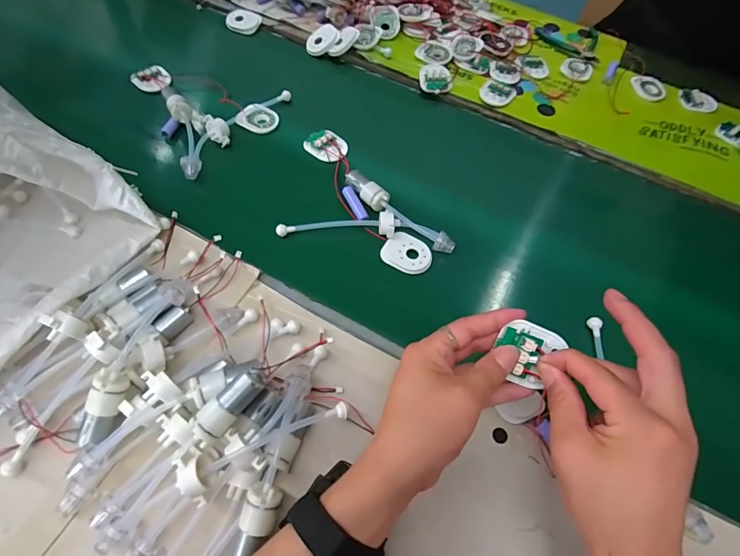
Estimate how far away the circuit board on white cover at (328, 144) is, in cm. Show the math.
Opposite edges: (310, 134), (344, 156)
True size ≈ 5.6 cm
Size in pixels = √((344 - 310)² + (156 - 134)²) = 40 px
Focal length ≈ 400 px
Distance from the camera = focal length · true size / size in pixels = 400 · 5.6 / 40 = 56.0 cm
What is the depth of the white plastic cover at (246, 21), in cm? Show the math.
Opposite edges: (226, 16), (259, 27)
True size ≈ 6.0 cm
Size in pixels = √((259 - 226)² + (27 - 16)²) = 35 px
Distance from the camera = focal length · true size / size in pixels = 400 · 6.0 / 35 = 68.6 cm
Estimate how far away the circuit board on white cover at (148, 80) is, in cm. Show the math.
Opposite edges: (129, 78), (172, 79)
True size ≈ 6.4 cm
Size in pixels = √((172 - 129)² + (79 - 78)²) = 43 px
Distance from the camera = focal length · true size / size in pixels = 400 · 6.4 / 43 = 59.5 cm
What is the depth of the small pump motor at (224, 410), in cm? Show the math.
Opposite edges: (257, 370), (198, 438)
True size ≈ 7.2 cm
Size in pixels = √((257 - 198)² + (438 - 370)²) = 90 px
Distance from the camera = focal length · true size / size in pixels = 400 · 7.2 / 90 = 32.0 cm
